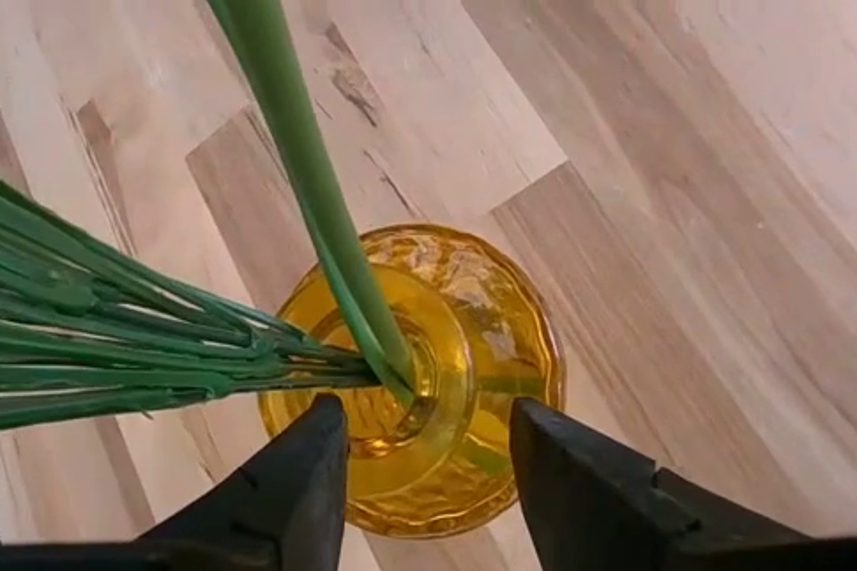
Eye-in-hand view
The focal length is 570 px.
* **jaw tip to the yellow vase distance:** 0.025 metres
